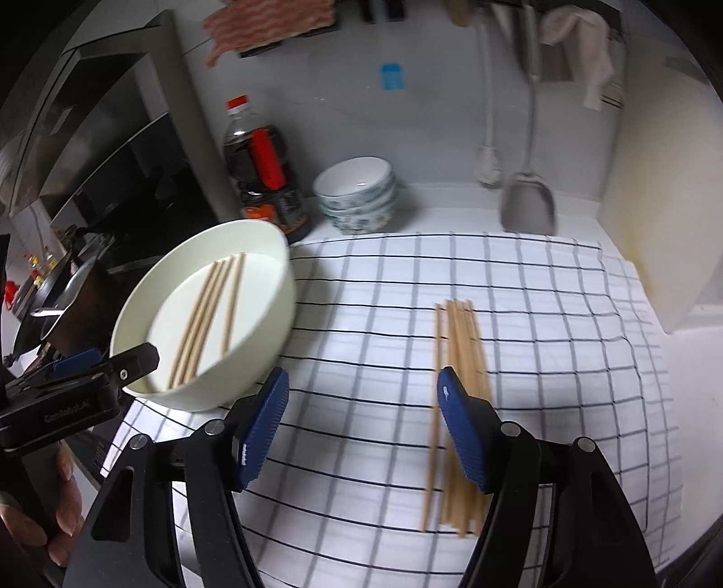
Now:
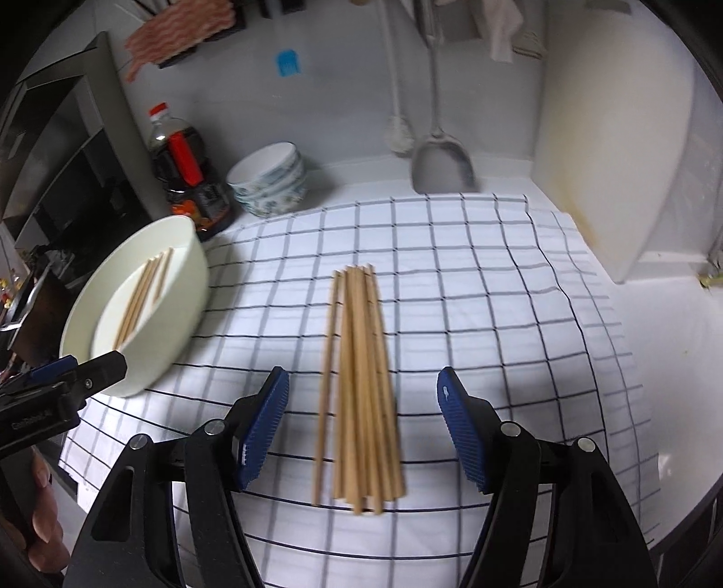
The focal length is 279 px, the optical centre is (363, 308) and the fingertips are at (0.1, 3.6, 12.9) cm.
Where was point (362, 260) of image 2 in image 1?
[460, 294]
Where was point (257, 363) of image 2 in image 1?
[360, 392]
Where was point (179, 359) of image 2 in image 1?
[262, 379]
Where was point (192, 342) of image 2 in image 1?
[278, 361]
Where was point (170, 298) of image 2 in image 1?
[269, 315]
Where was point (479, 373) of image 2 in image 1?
[562, 412]
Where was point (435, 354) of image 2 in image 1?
[529, 393]
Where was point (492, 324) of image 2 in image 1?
[574, 368]
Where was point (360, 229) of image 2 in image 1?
[456, 262]
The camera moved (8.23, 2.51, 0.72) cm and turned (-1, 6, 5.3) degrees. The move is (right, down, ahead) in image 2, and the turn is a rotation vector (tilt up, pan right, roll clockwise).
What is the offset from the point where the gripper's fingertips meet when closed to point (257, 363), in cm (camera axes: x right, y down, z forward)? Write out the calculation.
Match in image 1: (360, 392)
Lens distortion: too large to triangulate
Estimated depth ≈ 25.9 cm
Right of the camera ≈ -10.4 cm
Down from the camera ≈ 5.4 cm
Offset = (right, down, depth) - fingertips = (-10.4, 5.4, 25.9) - (0.1, 3.6, 12.9) = (-10.5, 1.8, 13.0) cm
Between the fingers? no
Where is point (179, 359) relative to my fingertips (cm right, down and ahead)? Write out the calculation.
Match in image 1: (262, 379)
Lens distortion: too large to triangulate
Estimated depth ≈ 27.4 cm
Right of the camera ≈ -21.8 cm
Down from the camera ≈ 6.0 cm
Offset = (right, down, depth) - fingertips = (-21.8, 6.0, 27.4) - (0.1, 3.6, 12.9) = (-21.9, 2.4, 14.5) cm
Between the fingers? no
